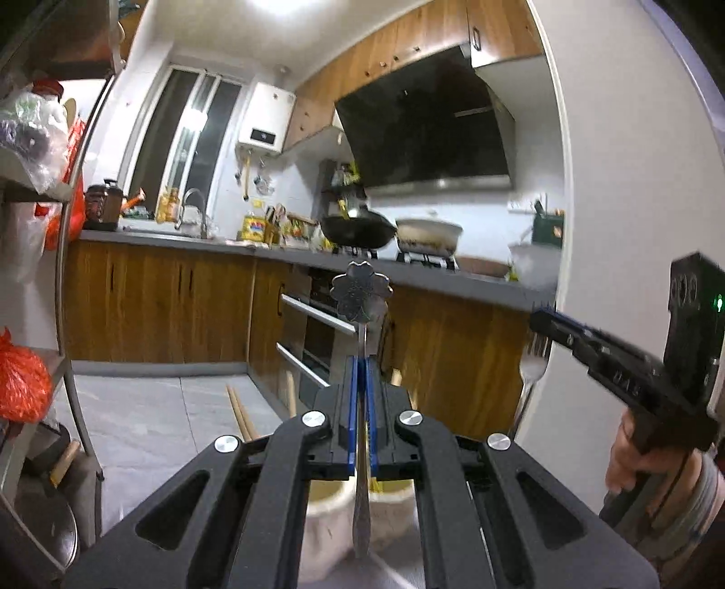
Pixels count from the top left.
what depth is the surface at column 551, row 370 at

roughly 30.5 cm

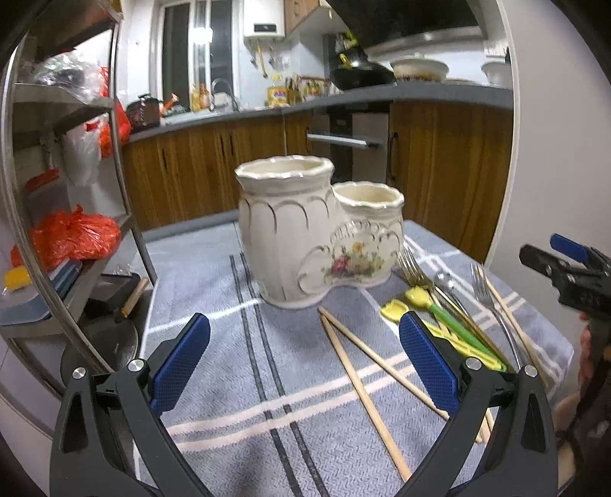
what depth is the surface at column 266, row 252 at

roughly 18.9 cm

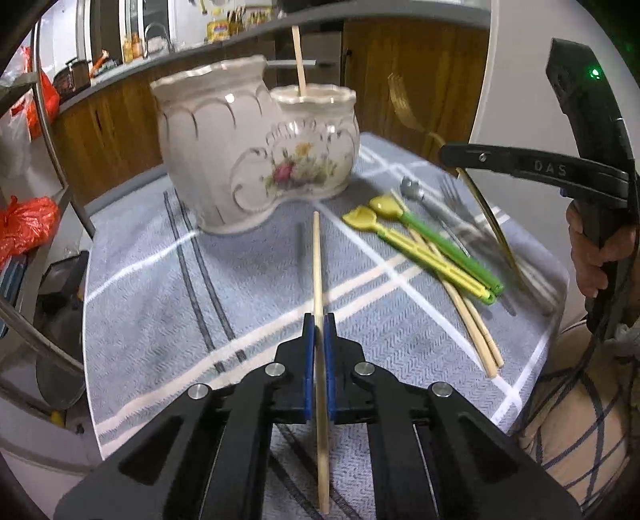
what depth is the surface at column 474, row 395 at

roughly 11.0 cm

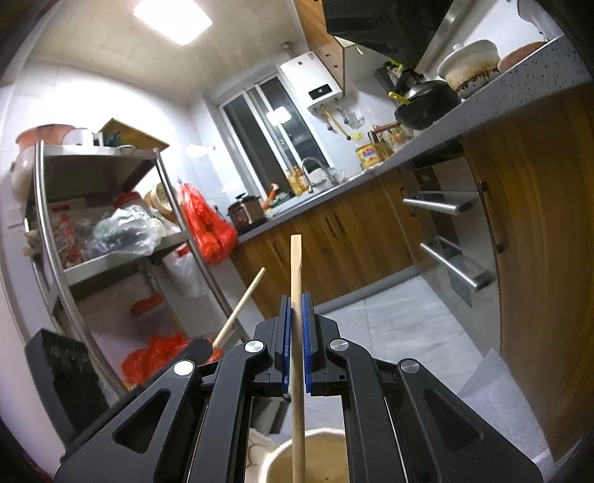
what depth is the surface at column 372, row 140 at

roughly 161.2 cm

